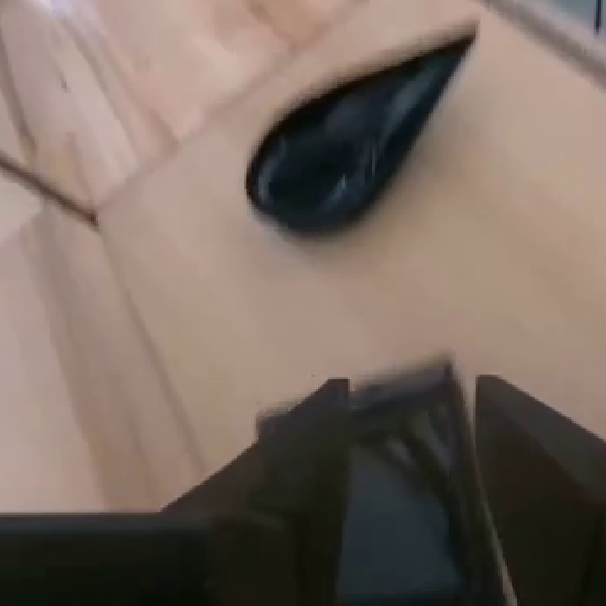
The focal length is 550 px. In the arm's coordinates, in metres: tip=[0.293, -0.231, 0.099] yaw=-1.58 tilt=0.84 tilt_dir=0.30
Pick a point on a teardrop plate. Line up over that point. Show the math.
Teardrop plate: at (354, 137)
Spot straight below the gripper: (461, 444)
Gap right in the picture ≈ -0.031 m
Gap up in the picture ≈ 0.113 m
Picture right, in the arm's axes = (cos(yaw), sin(yaw)) = (cos(-1.58), sin(-1.58)) = (-0.009, -1.000)
Picture up, in the arm's axes = (-sin(yaw), cos(yaw)) = (1.000, -0.009)
Move = gap right × picture right + gap up × picture up = -0.031 × (-0.009, -1.000) + 0.113 × (1.000, -0.009) = (0.113, 0.030) m
New position = tip + move = (0.293, -0.231) + (0.113, 0.030) = (0.406, -0.201) m
Length of the move = √(0.113² + 0.030²) = 0.117 m
Lined up already (within 0.02 m)? 0.117 ≥ 0.02, so no
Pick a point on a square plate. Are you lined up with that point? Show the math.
Square plate: at (399, 480)
Spot straight below the gripper: (461, 444)
Gap right in the picture ≈ -0.018 m
Gap up in the picture ≈ -0.009 m
Picture right, in the arm's axes = (cos(yaw), sin(yaw)) = (cos(-1.58), sin(-1.58)) = (-0.009, -1.000)
Picture up, in the arm's axes = (-sin(yaw), cos(yaw)) = (1.000, -0.009)
Move = gap right × picture right + gap up × picture up = -0.018 × (-0.009, -1.000) + (-0.009) × (1.000, -0.009) = (-0.009, 0.018) m
New position = tip + move = (0.293, -0.231) + (-0.009, 0.018) = (0.284, -0.213) m
Length of the move = √((-0.009)² + 0.018²) = 0.02012 m
Lined up (within 0.02 m)? 0.02012 ≥ 0.02, so no
